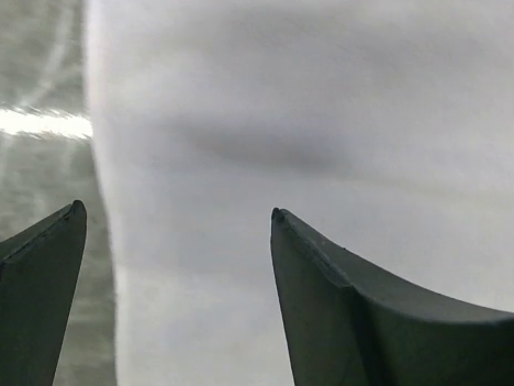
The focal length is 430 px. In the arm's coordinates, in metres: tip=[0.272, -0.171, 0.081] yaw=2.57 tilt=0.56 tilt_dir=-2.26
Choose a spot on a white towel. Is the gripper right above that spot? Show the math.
White towel: at (331, 59)
Going straight down, the gripper lands at: (173, 153)
Offset right in the picture ≈ 0.075 m
Offset up in the picture ≈ 0.047 m
Picture right, in the arm's axes = (cos(yaw), sin(yaw)) = (cos(2.57), sin(2.57)) = (-0.841, 0.541)
Picture up, in the arm's axes = (-sin(yaw), cos(yaw)) = (-0.541, -0.841)
Move = offset right × picture right + offset up × picture up = 0.075 × (-0.841, 0.541) + 0.047 × (-0.541, -0.841) = (-0.089, 0.001) m
Goal = tip + move = (0.272, -0.171) + (-0.089, 0.001) = (0.183, -0.170) m
Length of the move = √((-0.089)² + 0.001²) = 0.089 m
Lined up (within 0.02 m)? 0.089 ≥ 0.02, so no
